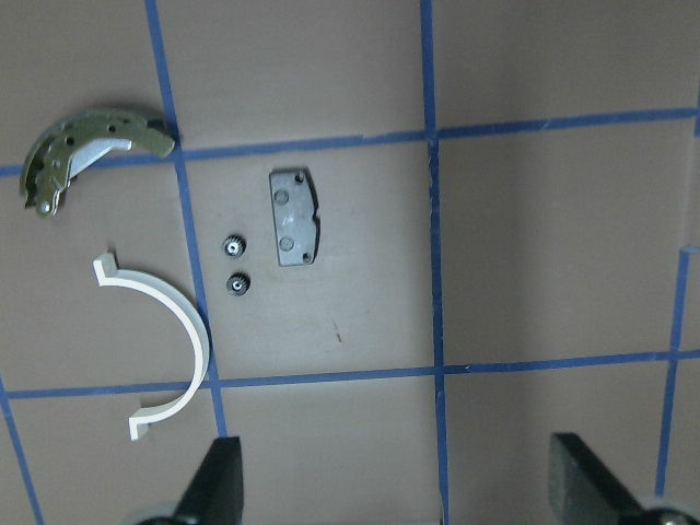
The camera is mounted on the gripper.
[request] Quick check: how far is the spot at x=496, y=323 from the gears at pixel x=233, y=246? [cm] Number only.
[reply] 26.1
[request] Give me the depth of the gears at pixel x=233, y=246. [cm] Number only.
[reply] 48.0
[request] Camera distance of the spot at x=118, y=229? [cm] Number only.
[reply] 48.8
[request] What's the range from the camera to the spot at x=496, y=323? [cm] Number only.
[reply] 48.7
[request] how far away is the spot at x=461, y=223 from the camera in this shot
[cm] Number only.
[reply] 47.5
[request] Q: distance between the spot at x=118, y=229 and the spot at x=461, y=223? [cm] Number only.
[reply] 32.7
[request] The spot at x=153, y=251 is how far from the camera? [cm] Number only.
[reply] 49.0
